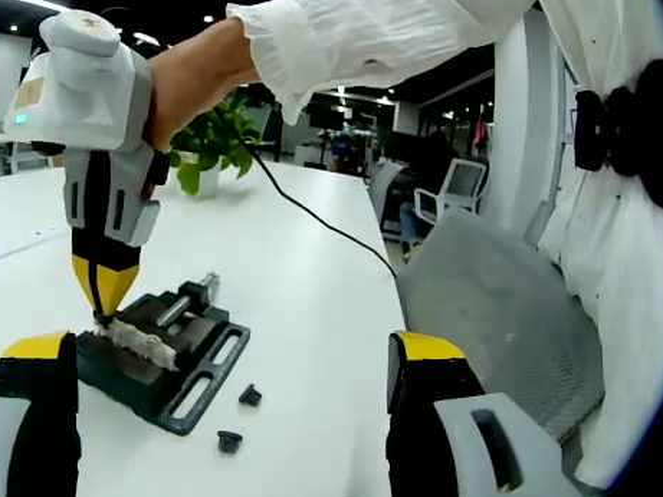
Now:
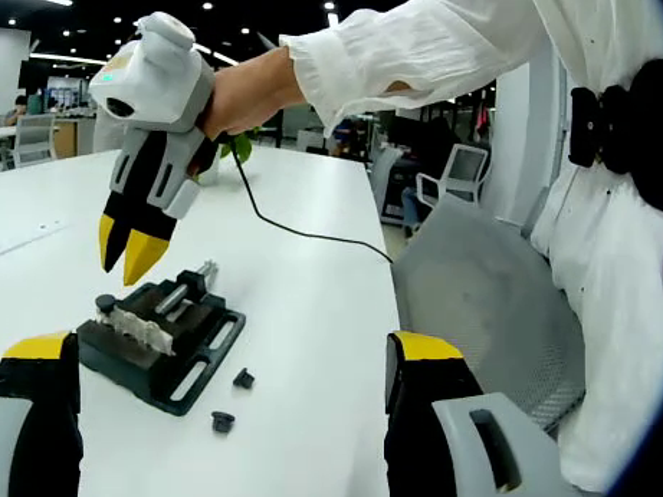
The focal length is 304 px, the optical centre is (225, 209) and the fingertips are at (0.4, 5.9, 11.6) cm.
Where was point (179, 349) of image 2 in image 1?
[181, 365]
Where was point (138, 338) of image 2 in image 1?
[139, 352]
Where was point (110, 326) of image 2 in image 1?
[107, 339]
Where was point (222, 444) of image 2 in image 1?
[228, 463]
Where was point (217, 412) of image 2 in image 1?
[224, 432]
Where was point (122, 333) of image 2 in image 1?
[121, 347]
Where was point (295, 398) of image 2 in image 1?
[303, 415]
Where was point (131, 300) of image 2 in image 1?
[130, 312]
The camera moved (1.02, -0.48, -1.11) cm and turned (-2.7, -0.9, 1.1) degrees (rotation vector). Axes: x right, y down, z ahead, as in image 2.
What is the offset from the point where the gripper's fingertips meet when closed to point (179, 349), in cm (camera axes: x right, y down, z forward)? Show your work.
Match in image 1: (181, 365)
Lens distortion: noticeable, but triangulation still works here
With the camera's turn undone = (181, 365) rotated by (2.7, 0.9, -1.1) degrees = (190, 348)
Disparity in x = 190 - 179 = 11 px
Pixels from centre = 190 - 225 = -35 px
Depth = (focal length × move right - pixels from centre × move ahead) / disparity = (304 × 1.02 - (-35) × (-1.11)) / 11 = (310.08 - 38.85) / 11 = 271.23 / 11 = 24.7 cm
Right of the camera ≈ -4.1 cm
Down from the camera ≈ 12.6 cm
From the fingertips = (right, down, depth) - fingertips = (-4.1, 12.6, 24.7) - (0.4, 5.9, 11.6) = (-4.5, 6.7, 13.1) cm
Would the fingertips close on that exact spot? no
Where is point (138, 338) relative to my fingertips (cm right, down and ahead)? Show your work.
Match in image 1: (139, 352)
Lens distortion: noticeable, but triangulation still works here
With the camera's turn undone = (139, 352) rotated by (2.7, 0.9, -1.1) degrees = (148, 336)
Disparity in x = 148 - 138 = 10 px
Pixels from centre = 148 - 225 = -77 px
Depth = (focal length × move right - pixels from centre × move ahead) / disparity = (304 × 1.02 - (-77) × (-1.11)) / 10 = (310.08 - 85.47) / 10 = 224.61 / 10 = 22.5 cm
Right of the camera ≈ -7.1 cm
Down from the camera ≈ 10.5 cm
From the fingertips = (right, down, depth) - fingertips = (-7.1, 10.5, 22.5) - (0.4, 5.9, 11.6) = (-7.5, 4.6, 10.9) cm
Would the fingertips close on that exact spot? no
